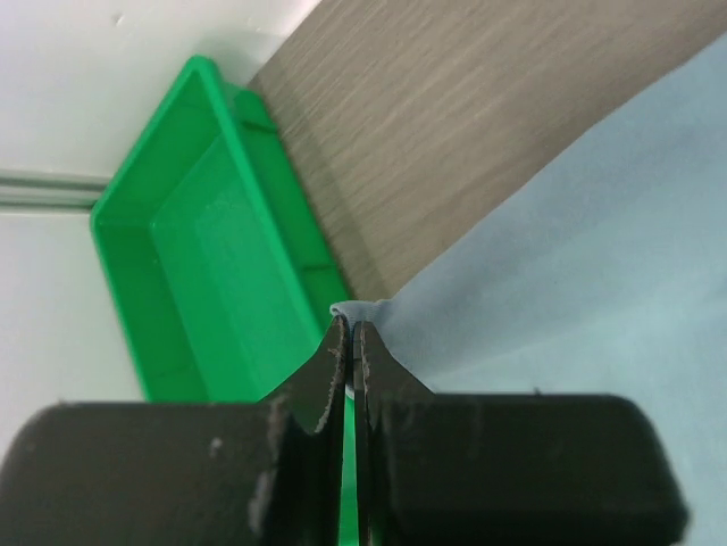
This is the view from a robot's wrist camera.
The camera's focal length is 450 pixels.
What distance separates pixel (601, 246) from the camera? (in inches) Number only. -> 7.9
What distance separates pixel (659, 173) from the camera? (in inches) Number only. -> 7.5
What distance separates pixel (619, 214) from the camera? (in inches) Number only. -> 7.7
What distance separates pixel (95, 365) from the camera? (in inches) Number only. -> 16.5
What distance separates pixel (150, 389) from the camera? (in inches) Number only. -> 16.7
